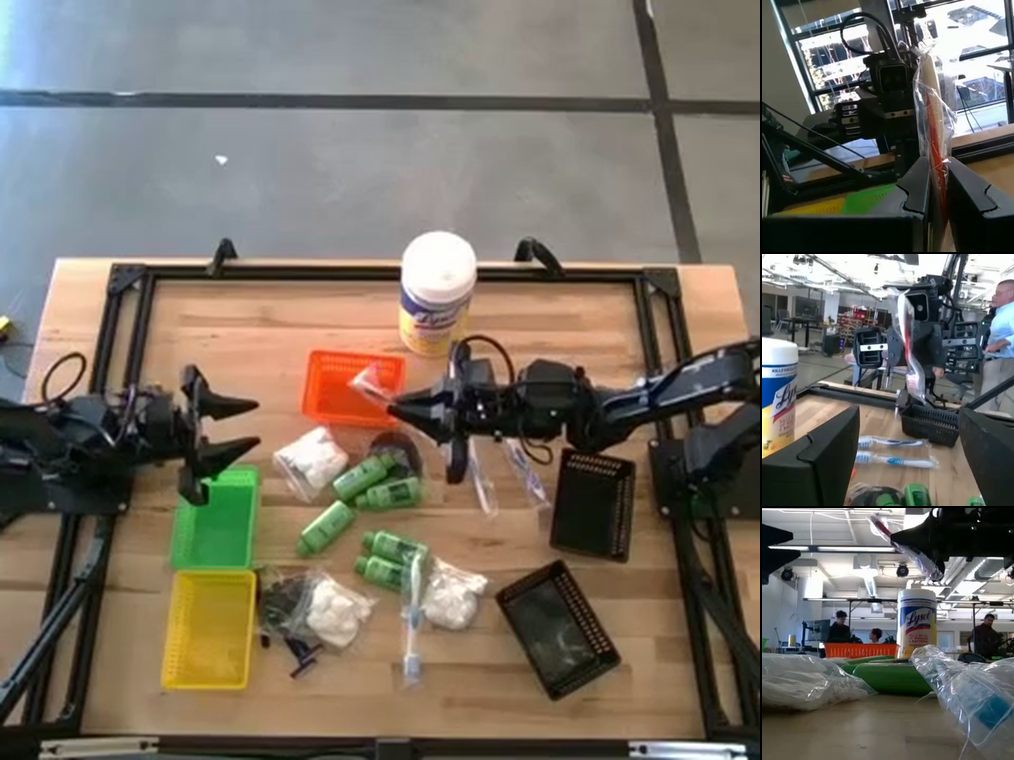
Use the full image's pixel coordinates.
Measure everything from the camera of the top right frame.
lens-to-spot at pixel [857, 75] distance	3.38 metres
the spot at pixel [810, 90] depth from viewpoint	3.50 metres
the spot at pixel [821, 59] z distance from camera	3.36 metres
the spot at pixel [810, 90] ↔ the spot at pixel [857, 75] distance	0.73 metres
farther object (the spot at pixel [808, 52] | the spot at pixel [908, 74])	The spot at pixel [808, 52]
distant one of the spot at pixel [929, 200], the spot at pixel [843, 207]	The spot at pixel [843, 207]
